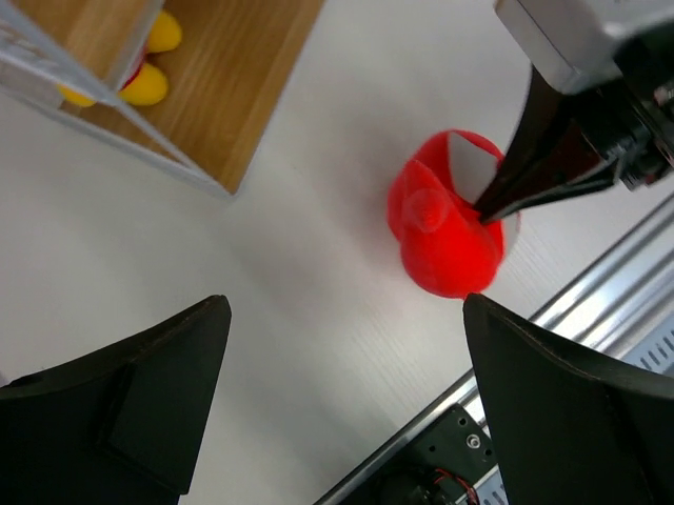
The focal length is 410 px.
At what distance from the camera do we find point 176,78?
407 millimetres

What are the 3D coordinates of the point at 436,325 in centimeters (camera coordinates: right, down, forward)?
(9.6, 7.4, 42.0)

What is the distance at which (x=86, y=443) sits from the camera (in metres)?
0.070

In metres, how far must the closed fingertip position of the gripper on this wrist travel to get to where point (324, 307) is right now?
0.269

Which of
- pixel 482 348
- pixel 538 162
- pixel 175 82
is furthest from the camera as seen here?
pixel 175 82

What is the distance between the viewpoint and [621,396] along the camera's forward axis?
6.3cm

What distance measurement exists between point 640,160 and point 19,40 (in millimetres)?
269

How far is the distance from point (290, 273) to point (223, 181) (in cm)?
11.1

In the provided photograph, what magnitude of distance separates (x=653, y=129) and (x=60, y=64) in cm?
22.2

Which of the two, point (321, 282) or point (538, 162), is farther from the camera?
point (321, 282)

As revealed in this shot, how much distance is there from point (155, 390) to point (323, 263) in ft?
1.066

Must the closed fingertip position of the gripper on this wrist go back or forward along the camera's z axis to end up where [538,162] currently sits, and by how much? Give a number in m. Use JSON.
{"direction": "forward", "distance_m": 0.059}

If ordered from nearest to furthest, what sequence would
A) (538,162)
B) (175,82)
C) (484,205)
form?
(538,162) → (484,205) → (175,82)

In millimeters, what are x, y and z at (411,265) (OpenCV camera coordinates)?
(38, 7, 229)

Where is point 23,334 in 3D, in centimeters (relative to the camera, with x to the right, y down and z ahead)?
(-31.4, 8.0, 40.0)

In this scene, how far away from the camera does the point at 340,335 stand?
41.5 centimetres

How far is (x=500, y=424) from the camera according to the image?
113 mm

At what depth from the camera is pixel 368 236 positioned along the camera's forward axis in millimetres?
421

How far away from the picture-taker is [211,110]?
40.7 centimetres

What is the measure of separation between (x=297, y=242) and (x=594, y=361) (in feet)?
1.142

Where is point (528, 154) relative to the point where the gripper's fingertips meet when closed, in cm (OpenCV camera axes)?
(9.4, -7.0, 5.9)

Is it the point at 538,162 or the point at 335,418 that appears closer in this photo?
the point at 538,162

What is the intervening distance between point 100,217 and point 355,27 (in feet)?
1.072

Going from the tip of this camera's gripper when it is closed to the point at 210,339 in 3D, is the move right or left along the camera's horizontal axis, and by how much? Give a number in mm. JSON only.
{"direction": "left", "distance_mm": 43}

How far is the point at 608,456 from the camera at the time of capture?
0.067 metres

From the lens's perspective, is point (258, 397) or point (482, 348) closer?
point (482, 348)

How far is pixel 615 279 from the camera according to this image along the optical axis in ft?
1.405
